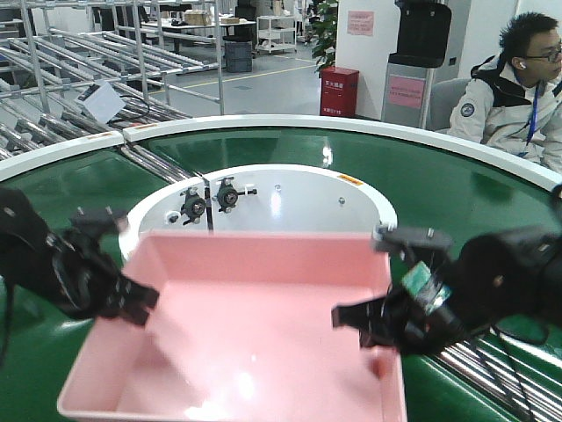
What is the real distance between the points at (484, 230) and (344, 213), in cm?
35.8
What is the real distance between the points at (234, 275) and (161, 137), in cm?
115.6
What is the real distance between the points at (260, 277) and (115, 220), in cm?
61.9
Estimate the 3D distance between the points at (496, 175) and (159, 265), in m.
1.15
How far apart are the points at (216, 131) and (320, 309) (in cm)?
123.7
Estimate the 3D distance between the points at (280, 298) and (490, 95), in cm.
164.6
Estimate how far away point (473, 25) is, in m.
3.32
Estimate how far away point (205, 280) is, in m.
0.62
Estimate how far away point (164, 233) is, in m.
1.12
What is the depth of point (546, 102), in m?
1.79
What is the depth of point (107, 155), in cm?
150.0
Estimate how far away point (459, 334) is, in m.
0.35
